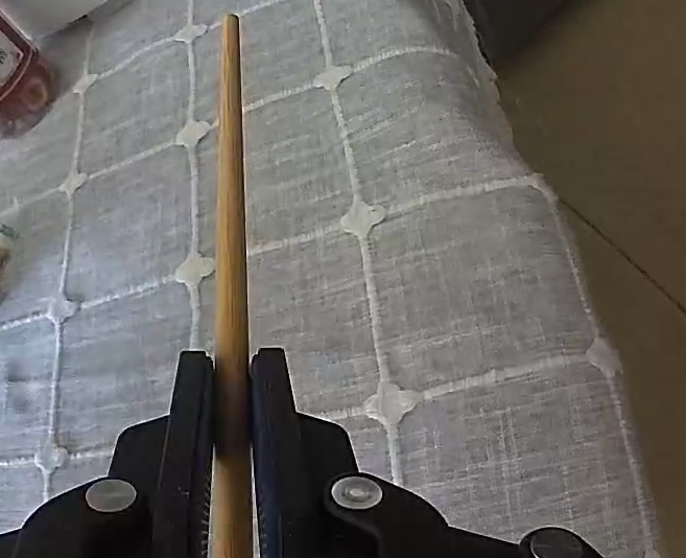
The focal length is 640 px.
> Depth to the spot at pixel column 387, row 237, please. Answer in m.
0.228 meters
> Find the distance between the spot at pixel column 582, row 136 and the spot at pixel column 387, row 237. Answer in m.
0.404 meters
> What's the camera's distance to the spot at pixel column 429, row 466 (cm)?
18.9 centimeters
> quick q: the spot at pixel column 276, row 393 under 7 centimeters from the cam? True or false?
false
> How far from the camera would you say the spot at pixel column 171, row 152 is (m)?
0.286 meters
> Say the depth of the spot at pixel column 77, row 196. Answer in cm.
29.7 centimeters
